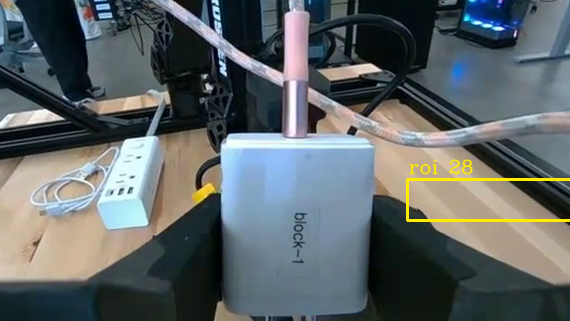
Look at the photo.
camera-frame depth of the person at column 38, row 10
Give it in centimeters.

171.7

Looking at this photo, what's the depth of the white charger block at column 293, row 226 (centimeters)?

8.7

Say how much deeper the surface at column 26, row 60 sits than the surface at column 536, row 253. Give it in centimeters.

270.1

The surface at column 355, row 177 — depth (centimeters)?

8.6

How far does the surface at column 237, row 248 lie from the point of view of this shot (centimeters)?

8.7

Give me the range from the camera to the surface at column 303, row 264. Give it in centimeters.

8.9

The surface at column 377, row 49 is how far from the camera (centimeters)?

254.3

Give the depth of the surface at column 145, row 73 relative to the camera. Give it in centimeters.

269.5

